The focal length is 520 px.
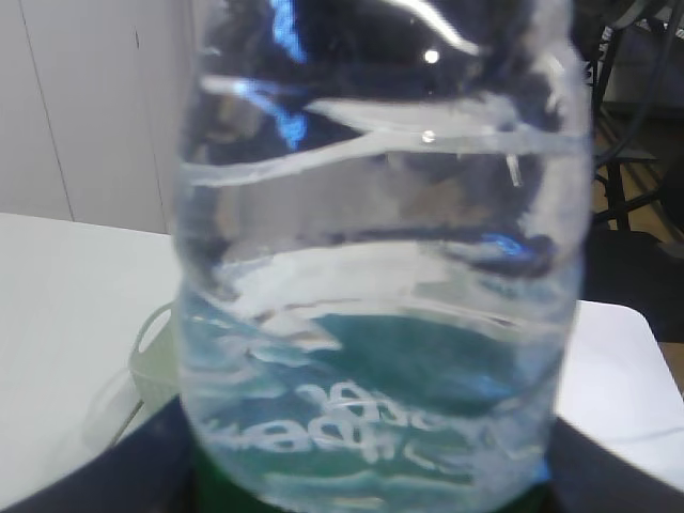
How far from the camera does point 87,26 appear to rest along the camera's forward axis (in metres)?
1.261

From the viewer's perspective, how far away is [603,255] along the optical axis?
1.260 meters

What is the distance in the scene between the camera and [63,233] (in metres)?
0.916

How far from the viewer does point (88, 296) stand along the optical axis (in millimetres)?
758

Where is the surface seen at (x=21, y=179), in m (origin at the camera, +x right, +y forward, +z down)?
(-0.694, 1.149, -0.130)

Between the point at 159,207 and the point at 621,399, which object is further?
the point at 159,207

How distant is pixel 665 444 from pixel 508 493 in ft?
2.001

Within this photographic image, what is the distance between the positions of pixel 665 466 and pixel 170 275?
677 mm

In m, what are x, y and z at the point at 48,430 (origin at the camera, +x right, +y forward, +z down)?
(-0.307, 0.555, 0.200)

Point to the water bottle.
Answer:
(374, 268)

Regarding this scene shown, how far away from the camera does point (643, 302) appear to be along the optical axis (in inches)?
43.42

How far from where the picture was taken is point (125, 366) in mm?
638

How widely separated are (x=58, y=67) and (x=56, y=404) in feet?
2.937

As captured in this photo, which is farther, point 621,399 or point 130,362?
point 621,399

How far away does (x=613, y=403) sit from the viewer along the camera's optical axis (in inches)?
24.32

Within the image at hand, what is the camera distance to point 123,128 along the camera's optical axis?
1.462m

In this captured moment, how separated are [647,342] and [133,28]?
139.9cm

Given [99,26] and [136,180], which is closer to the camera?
[99,26]
